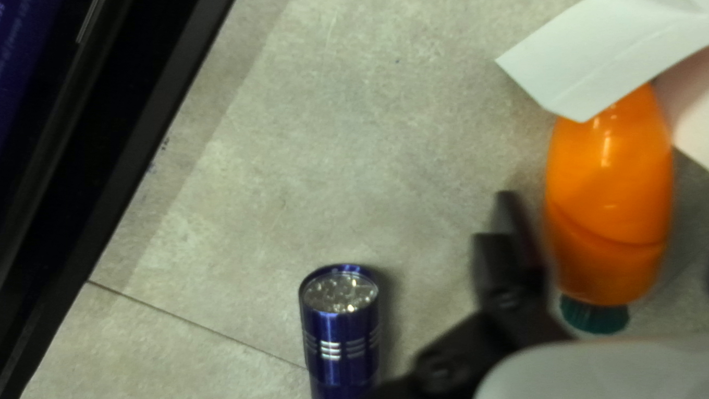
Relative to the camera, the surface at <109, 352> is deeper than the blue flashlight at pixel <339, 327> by 0.032 m.
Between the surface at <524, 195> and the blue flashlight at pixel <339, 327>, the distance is 0.070 m.
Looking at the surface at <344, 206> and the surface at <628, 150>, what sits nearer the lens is the surface at <628, 150>.
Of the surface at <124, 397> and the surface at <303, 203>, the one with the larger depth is the surface at <124, 397>.
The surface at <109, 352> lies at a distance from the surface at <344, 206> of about 0.096 m.
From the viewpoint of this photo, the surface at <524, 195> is 0.172 m away.
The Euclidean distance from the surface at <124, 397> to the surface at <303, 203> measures 0.102 m.
